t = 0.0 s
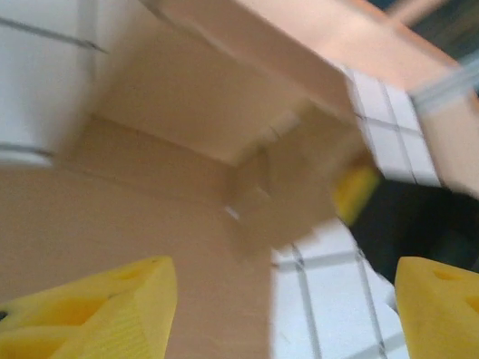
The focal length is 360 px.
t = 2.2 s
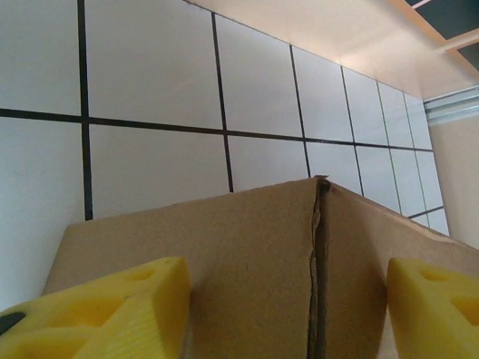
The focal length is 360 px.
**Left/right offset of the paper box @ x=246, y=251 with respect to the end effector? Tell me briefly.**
Looks like 10 mm left.

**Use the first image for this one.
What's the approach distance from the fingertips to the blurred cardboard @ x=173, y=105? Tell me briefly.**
187 mm in the pointing direction.

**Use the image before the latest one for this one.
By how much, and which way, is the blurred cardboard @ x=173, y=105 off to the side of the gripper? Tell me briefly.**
It's 83 mm left.

